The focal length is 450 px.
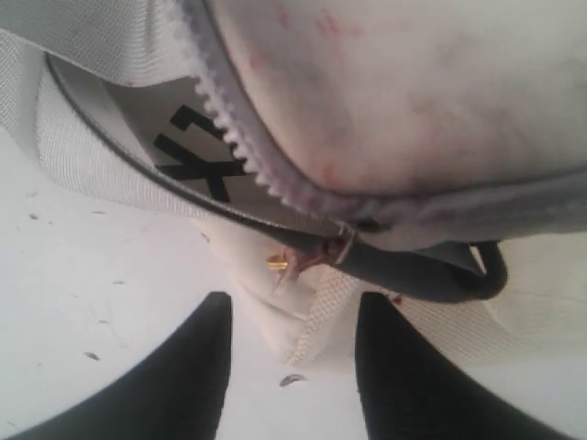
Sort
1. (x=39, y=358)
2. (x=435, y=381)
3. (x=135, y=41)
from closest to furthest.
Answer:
(x=435, y=381), (x=135, y=41), (x=39, y=358)

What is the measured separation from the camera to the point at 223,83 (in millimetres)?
82

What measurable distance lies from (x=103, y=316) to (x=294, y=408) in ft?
0.297

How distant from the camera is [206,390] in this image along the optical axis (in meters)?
0.085

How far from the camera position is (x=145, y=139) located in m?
0.161

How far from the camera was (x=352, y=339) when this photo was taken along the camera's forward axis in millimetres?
179

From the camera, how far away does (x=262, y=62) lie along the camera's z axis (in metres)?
0.083

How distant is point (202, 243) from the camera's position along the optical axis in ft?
0.611

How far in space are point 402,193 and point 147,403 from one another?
56 mm

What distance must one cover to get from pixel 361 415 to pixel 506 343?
7.1 centimetres

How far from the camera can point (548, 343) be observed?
0.638 ft

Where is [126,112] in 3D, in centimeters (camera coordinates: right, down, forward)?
(-5.8, -3.0, 15.8)

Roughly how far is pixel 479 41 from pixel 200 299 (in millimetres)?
144

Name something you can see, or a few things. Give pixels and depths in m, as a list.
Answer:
- small brass slider (281, 263): 0.166 m

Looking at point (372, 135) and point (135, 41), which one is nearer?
point (372, 135)

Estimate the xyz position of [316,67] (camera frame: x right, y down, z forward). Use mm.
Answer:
(5, -26, 87)

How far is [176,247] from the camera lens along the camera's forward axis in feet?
0.606

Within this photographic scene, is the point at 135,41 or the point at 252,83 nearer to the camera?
the point at 252,83
